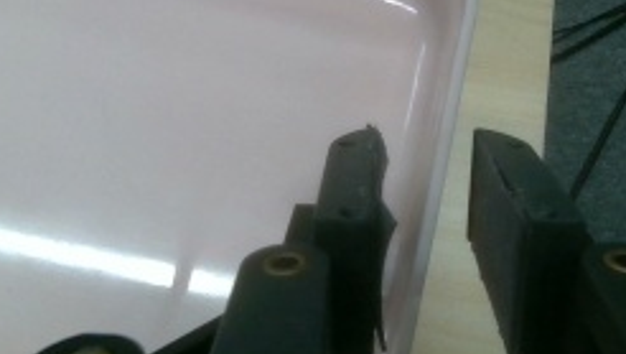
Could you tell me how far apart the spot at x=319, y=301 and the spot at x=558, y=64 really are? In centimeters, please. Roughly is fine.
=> About 87cm, straight-line.
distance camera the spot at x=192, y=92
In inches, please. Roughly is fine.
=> Somewhere near 7in.
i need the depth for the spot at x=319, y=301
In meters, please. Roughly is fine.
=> That's 0.06m.
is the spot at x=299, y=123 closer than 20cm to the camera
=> Yes.
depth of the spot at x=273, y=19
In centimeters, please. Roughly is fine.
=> I'd say 18cm.
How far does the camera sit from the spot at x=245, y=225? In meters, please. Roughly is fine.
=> Looks like 0.17m.
